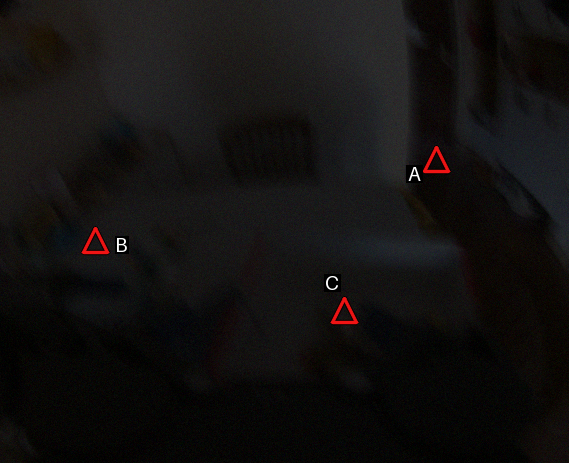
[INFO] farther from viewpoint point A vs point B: Point A.
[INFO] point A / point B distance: 108.5 in.
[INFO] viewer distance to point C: 13.0 in.
